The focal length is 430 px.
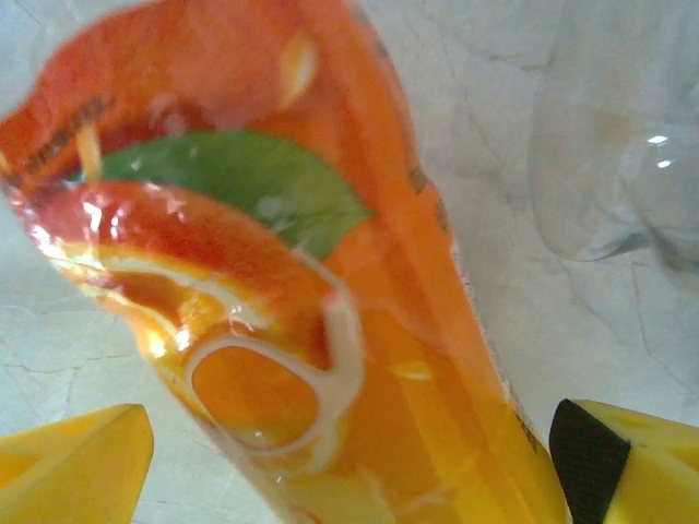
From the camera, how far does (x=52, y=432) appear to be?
0.08m

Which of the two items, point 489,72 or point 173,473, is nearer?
point 489,72

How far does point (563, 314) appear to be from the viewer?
4.78 inches

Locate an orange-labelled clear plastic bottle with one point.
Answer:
(273, 272)

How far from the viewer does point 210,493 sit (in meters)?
0.14

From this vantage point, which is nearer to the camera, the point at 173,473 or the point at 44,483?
the point at 44,483

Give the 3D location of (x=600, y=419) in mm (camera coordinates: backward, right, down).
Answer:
(-78, 47, 29)

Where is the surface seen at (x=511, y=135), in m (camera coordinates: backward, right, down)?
(-0.106, 0.041, -0.032)

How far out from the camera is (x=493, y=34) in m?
0.10

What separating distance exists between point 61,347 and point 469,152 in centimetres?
12.4

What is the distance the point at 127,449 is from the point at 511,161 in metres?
0.11

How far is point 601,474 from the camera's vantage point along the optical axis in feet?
0.25

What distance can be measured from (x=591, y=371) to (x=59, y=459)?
0.13 metres

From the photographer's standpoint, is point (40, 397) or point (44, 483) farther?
point (40, 397)

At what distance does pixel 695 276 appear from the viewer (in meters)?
0.12

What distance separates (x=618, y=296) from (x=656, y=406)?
42 mm

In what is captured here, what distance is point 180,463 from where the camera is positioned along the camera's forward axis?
0.441 feet

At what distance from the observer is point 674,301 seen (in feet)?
0.40
